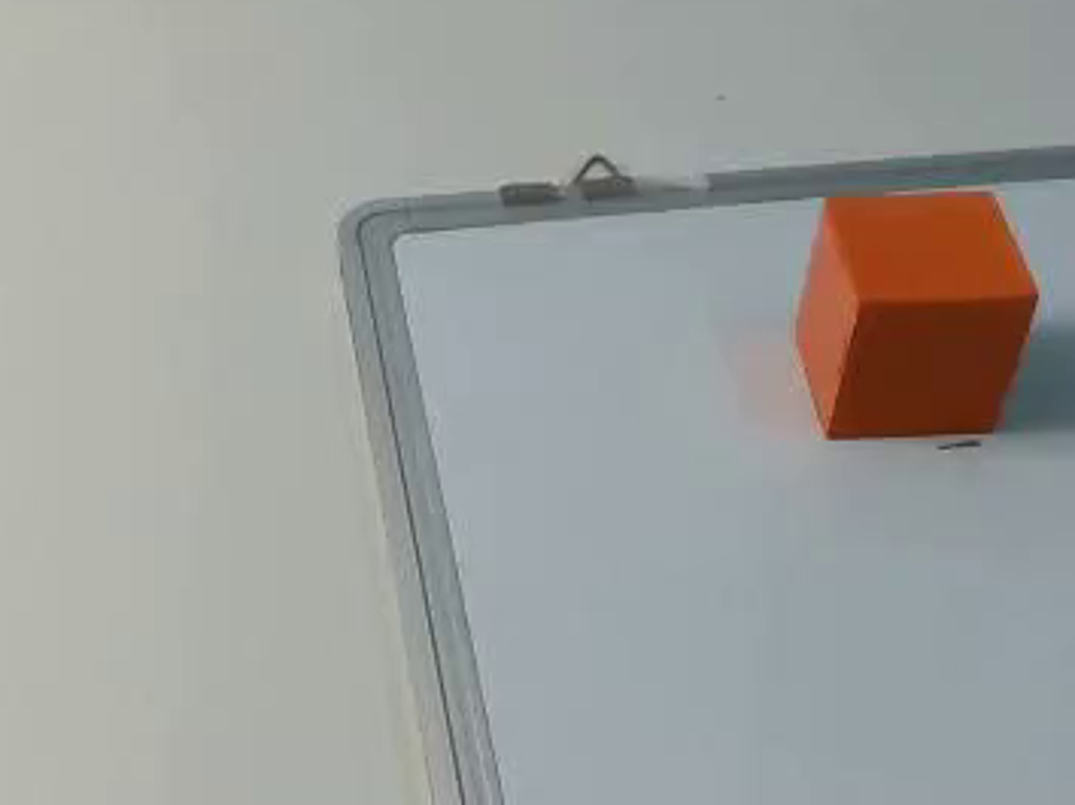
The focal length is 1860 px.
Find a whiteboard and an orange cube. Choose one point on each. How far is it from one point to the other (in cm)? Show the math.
Whiteboard: at (906, 751), depth ≈ 47.4 cm
Orange cube: at (918, 299), depth ≈ 50.6 cm
Difference across the image ≈ 12.1 cm
Depth difference = 50.6 - 47.4 = 3.2 cm
Straight-line distance = √(difference across the image² + depth difference²) = √(12.1² + 3.2²) = 12.5 cm
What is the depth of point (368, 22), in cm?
71.4
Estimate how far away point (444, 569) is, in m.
0.518
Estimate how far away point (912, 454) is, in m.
0.545
